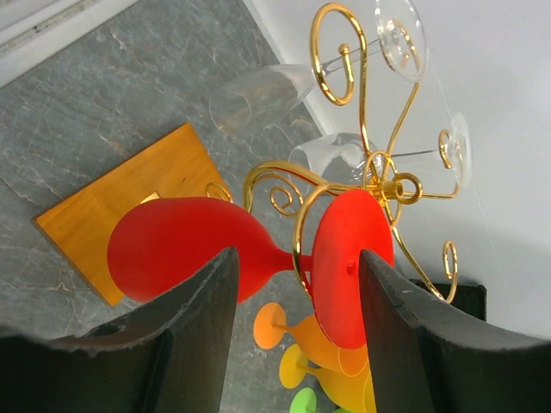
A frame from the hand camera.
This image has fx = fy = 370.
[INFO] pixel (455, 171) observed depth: 31.8 cm
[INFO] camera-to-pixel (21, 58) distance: 39.2 cm
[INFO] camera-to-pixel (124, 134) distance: 45.5 cm
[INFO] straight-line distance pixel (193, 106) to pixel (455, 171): 35.9 cm
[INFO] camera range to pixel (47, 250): 39.4 cm
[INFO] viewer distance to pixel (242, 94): 56.9 cm
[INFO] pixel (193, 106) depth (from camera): 52.5 cm
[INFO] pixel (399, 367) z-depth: 8.2 cm
